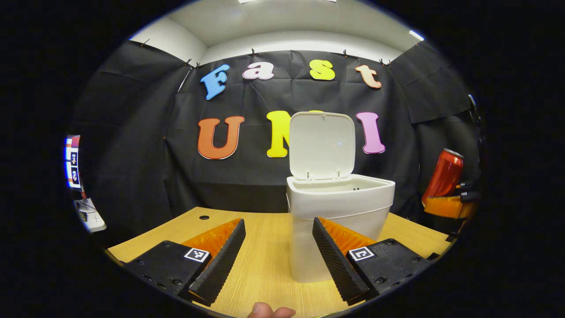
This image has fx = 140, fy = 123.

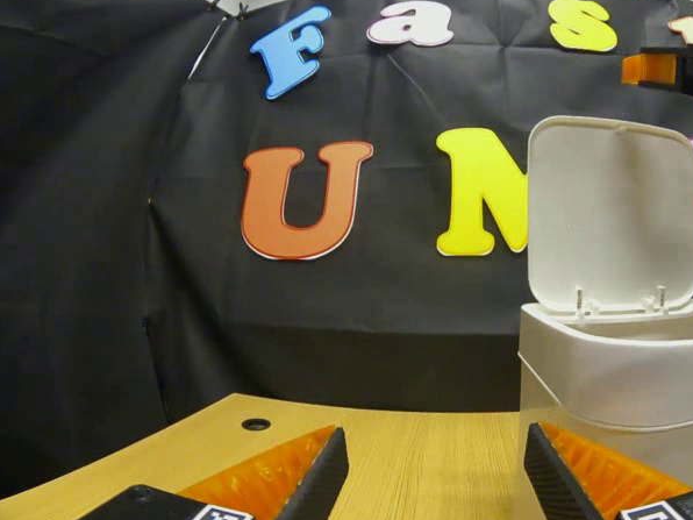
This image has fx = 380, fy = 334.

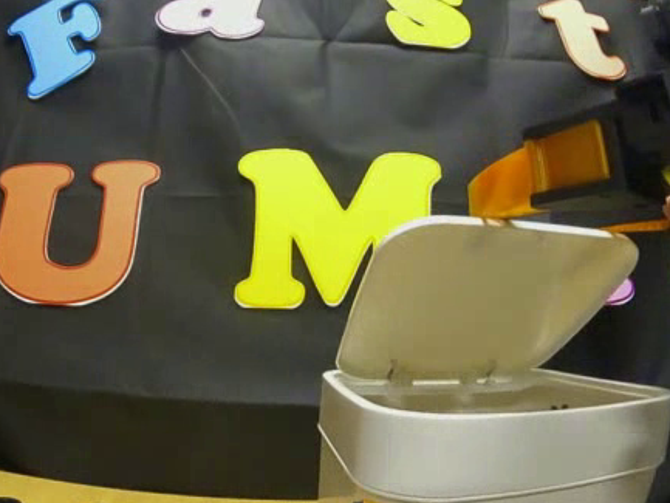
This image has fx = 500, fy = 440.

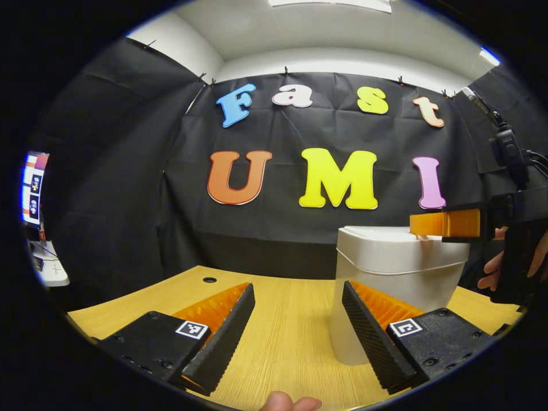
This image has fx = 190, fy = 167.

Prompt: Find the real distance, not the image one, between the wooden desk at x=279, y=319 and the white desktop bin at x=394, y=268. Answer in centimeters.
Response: 33.1 centimetres

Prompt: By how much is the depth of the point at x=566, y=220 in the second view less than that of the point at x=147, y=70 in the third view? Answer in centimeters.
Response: 55.6 centimetres

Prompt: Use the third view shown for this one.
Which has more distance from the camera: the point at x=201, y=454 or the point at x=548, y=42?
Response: The point at x=548, y=42

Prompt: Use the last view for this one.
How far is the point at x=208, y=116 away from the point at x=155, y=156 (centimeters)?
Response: 37.7 centimetres

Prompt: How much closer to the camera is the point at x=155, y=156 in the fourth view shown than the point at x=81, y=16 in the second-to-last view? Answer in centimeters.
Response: 13.7 centimetres

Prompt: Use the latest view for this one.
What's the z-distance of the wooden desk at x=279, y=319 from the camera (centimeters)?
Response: 35.6 centimetres

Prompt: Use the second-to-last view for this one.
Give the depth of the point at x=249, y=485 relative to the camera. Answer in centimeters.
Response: 65.8 centimetres

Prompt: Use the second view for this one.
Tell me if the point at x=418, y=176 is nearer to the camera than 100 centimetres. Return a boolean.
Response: True

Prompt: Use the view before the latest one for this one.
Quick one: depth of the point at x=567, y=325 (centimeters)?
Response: 35.8 centimetres

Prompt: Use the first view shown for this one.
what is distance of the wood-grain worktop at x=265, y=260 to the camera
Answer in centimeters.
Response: 29.4 centimetres

